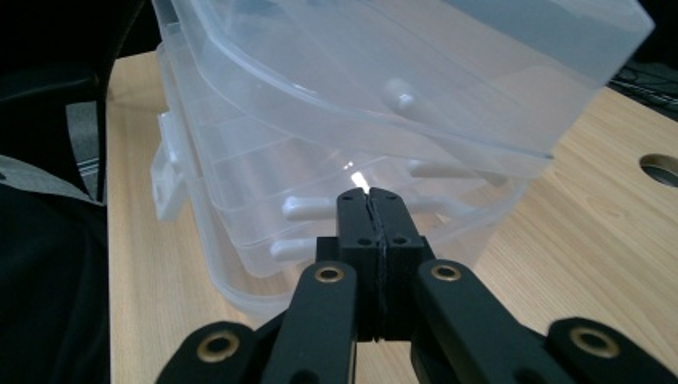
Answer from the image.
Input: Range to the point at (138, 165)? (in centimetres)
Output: 37.9 centimetres.
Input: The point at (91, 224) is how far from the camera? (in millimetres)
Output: 359 millimetres.
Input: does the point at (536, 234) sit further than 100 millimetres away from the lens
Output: Yes.
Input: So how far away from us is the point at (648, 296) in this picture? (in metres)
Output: 0.257 metres.
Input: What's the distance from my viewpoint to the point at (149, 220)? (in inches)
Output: 12.8 inches.
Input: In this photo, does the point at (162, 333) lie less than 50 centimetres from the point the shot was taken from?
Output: Yes.
